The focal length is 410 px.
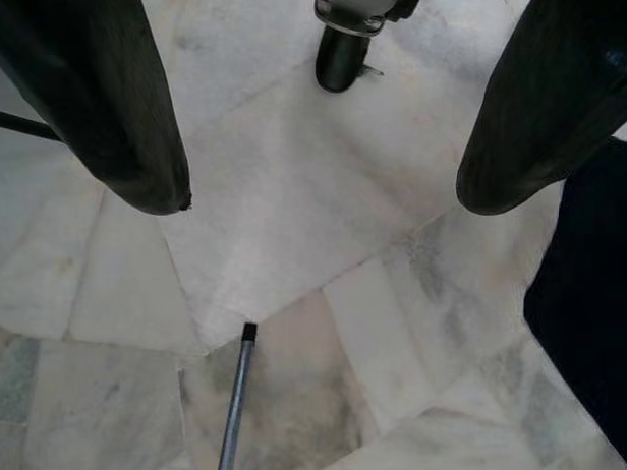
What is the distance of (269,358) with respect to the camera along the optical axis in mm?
681

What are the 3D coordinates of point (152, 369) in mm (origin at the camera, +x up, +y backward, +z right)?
(-228, -677, -272)

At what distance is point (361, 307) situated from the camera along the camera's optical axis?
0.68m

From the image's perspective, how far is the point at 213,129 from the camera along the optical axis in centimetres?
62.6

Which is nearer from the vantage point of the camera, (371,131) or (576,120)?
(576,120)

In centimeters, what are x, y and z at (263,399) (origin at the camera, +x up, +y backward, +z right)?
(-28.3, -69.1, -8.7)

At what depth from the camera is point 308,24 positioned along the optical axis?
603 millimetres

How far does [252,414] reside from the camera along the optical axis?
694 millimetres

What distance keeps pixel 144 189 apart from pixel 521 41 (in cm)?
7.6

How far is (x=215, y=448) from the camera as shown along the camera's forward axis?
2.303ft

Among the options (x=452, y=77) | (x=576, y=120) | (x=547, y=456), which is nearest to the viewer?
(x=576, y=120)

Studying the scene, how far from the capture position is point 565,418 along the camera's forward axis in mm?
728

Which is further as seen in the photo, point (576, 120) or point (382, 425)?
point (382, 425)

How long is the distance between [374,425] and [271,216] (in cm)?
41.1

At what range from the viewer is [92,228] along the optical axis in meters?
0.65

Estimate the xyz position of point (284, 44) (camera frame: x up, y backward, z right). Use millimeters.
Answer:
(285, -607, -43)

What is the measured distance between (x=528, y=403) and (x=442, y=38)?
64.1 centimetres

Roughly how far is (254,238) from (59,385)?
41.7 centimetres

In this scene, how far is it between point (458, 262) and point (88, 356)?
639 millimetres

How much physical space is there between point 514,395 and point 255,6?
77.5cm

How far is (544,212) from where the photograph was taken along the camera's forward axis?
677mm

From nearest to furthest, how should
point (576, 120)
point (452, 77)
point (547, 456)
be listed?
point (576, 120) < point (452, 77) < point (547, 456)

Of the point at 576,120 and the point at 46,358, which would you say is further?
the point at 46,358
